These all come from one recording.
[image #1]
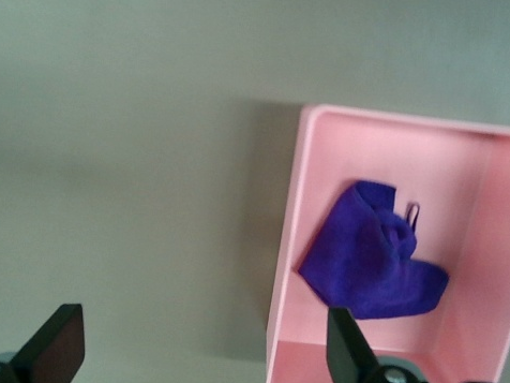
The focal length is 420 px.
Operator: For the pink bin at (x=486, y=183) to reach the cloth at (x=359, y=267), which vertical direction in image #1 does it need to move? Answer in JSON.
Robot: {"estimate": "down"}
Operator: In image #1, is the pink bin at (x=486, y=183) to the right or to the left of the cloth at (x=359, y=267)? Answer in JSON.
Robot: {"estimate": "right"}
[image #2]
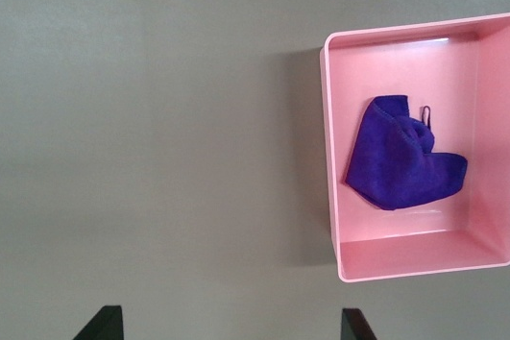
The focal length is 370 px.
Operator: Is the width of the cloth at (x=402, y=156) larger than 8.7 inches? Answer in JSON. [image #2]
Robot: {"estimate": false}
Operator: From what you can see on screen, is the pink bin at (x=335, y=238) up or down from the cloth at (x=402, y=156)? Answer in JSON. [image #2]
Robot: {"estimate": "down"}
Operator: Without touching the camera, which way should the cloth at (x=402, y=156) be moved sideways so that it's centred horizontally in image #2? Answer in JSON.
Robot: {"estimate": "left"}
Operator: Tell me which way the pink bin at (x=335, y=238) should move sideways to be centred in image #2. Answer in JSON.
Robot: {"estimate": "left"}
